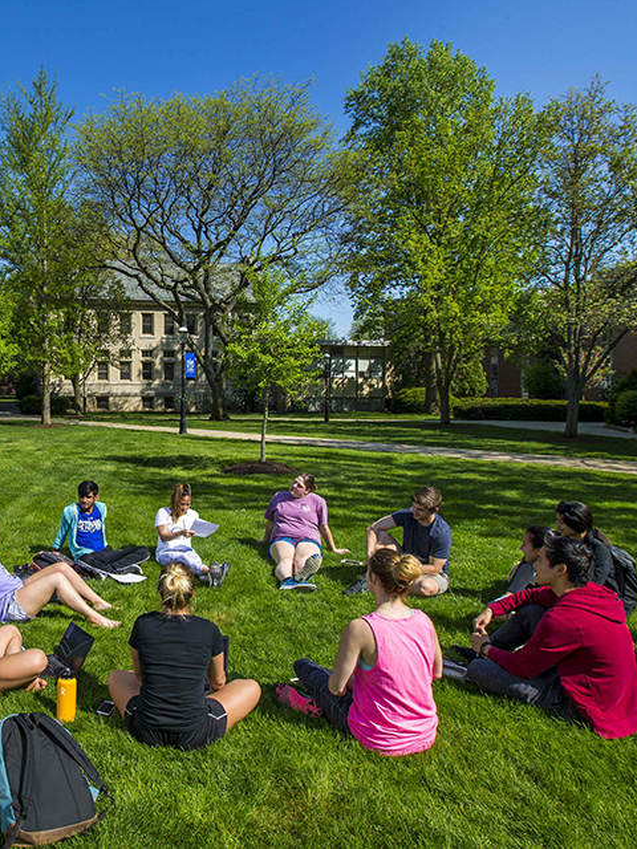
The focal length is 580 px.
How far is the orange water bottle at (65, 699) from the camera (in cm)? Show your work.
Opposite edges: (66, 678), (66, 721)
Real size ≈ 27.2 cm
Size in pixels = 721 − 678 = 43 px
Distance from the camera = focal length × real size / size in pixels = 580 × 27.2 / 43 = 366.9 cm
